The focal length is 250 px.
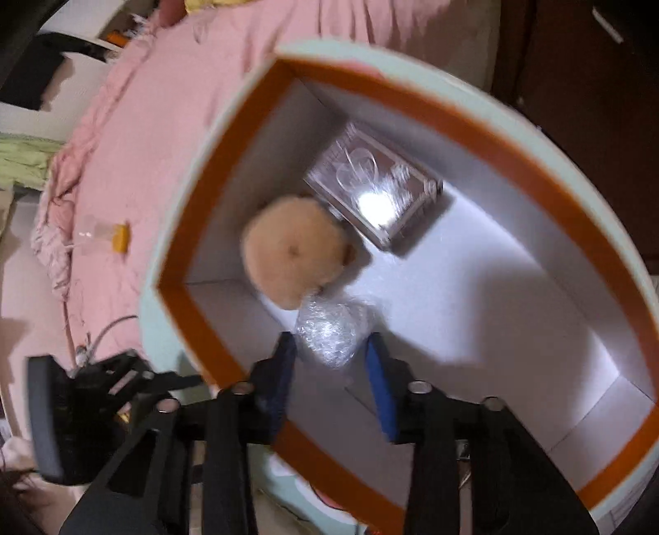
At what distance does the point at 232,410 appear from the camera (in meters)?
0.064

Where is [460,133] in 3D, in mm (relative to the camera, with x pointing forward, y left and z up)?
(67, -44, 48)

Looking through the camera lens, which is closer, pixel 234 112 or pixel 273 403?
pixel 273 403

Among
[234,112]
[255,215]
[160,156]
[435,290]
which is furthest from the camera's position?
[160,156]

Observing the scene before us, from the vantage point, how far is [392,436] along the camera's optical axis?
63 mm

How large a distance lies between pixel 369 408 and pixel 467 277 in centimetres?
8.6

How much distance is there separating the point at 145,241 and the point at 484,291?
0.512 m

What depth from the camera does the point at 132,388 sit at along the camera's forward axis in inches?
6.03

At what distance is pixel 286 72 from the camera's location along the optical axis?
9.1 cm

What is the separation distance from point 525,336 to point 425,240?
74mm

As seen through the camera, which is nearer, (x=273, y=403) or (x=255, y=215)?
(x=273, y=403)

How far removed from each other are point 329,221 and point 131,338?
539mm

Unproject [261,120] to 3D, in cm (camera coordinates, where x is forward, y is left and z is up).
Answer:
(10.4, 3.3, 7.6)

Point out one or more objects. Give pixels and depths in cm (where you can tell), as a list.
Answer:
- fluffy tan puff [294, 255]: 11.9 cm
- crinkly clear plastic wad [334, 329]
- card deck [375, 194]: 10.9 cm

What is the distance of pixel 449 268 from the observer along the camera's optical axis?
11.4 centimetres

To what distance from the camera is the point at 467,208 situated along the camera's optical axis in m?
0.109

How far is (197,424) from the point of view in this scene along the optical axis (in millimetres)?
60

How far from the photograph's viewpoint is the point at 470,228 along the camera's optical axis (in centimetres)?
10.9
